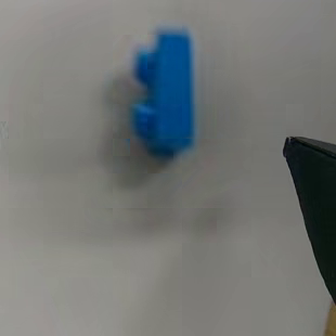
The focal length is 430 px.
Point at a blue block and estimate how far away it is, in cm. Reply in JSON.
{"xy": [165, 91], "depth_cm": 11.9}
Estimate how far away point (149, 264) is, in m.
0.116
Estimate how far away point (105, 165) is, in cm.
12.5
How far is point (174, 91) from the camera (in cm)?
12.0
